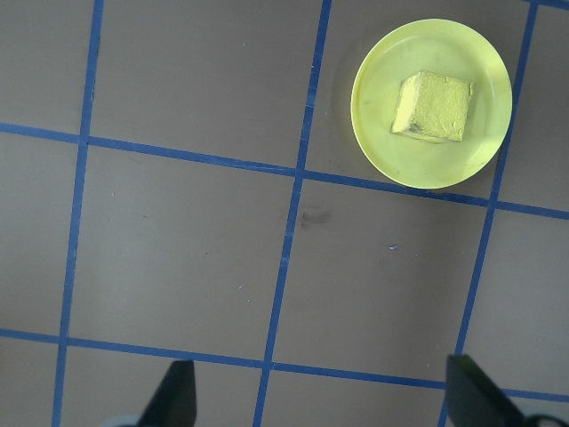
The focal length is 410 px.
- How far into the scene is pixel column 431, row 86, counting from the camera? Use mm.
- Roughly 414 mm from the viewpoint.
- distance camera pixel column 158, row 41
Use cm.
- I'd estimate 45.1 cm.
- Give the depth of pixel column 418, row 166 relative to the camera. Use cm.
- 48.3 cm, roughly.
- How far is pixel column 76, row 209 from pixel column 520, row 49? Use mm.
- Looks like 546 mm.
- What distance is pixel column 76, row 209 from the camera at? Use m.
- Looks like 0.471 m.
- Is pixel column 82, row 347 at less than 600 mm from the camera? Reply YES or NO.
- YES
